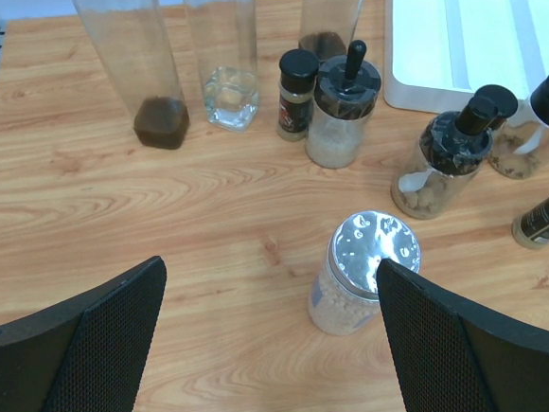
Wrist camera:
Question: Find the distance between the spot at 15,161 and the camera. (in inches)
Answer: approximately 17.0 in

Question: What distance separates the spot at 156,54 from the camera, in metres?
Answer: approximately 0.343 m

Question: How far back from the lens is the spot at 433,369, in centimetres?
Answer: approximately 9.6 cm

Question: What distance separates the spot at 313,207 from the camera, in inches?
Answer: approximately 16.3 in

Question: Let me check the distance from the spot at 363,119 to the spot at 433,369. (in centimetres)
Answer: approximately 30.4 cm

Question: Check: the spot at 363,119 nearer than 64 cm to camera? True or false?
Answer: true

